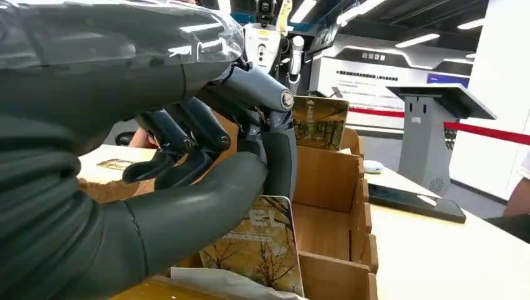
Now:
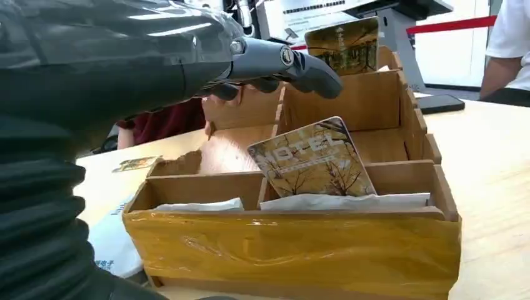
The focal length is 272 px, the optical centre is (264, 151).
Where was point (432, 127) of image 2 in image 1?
[418, 231]
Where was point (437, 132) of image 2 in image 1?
[421, 238]
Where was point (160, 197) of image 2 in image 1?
hidden
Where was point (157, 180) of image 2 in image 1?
hidden
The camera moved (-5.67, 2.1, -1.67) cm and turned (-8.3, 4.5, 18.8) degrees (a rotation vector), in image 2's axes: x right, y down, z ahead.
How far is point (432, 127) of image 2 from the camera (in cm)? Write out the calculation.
In image 1: (418, 231)
Lens distortion: small
Corrected for the turn = (418, 231) rotated by (8.3, -4.5, -18.8) degrees = (399, 141)
Disparity in x = 399 − 432 = -33 px
Pixels from centre = 399 − 264 = 135 px
Depth = (focal length × move right − pixels from centre × move ahead) / disparity = (272 × (-5.67) − 135 × (-1.67)) / (-33) = (-1542.24 − (-225.45)) / (-33) = -1316.79 / (-33) = 39.9 cm
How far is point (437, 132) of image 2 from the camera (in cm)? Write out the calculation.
In image 1: (421, 238)
Lens distortion: small
Corrected for the turn = (421, 238) rotated by (8.3, -4.5, -18.8) degrees = (403, 146)
Disparity in x = 403 − 437 = -34 px
Pixels from centre = 403 − 264 = 139 px
Depth = (focal length × move right − pixels from centre × move ahead) / disparity = (272 × (-5.67) − 139 × (-1.67)) / (-34) = (-1542.24 − (-232.13)) / (-34) = -1310.11 / (-34) = 38.5 cm
